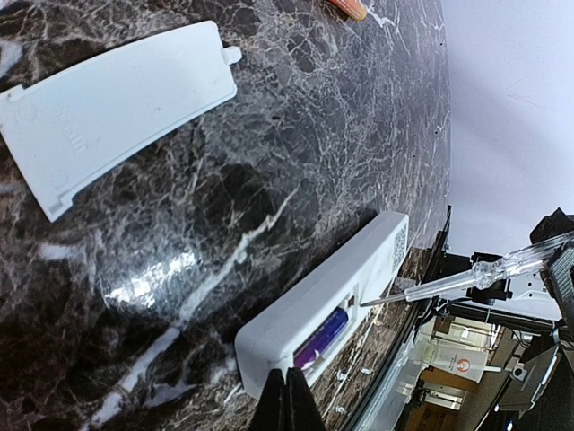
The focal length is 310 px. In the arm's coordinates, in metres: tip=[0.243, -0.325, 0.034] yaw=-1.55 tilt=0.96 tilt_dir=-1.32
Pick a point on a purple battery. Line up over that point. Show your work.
Purple battery: at (321, 338)
Spot straight below the gripper: (250, 363)
Offset right in the picture ≈ 0.026 m
Offset up in the picture ≈ 0.001 m
Picture right, in the arm's axes = (cos(yaw), sin(yaw)) = (cos(-1.55), sin(-1.55)) = (0.021, -1.000)
Picture up, in the arm's axes = (-sin(yaw), cos(yaw)) = (1.000, 0.021)
Move = offset right × picture right + offset up × picture up = 0.026 × (0.021, -1.000) + 0.001 × (1.000, 0.021) = (0.002, -0.026) m
New position = tip + move = (0.243, -0.325) + (0.002, -0.026) = (0.245, -0.351) m
Distance to move = √(0.002² + (-0.026)²) = 0.026 m
Already lined up (within 0.02 m)? 0.026 ≥ 0.02, so no
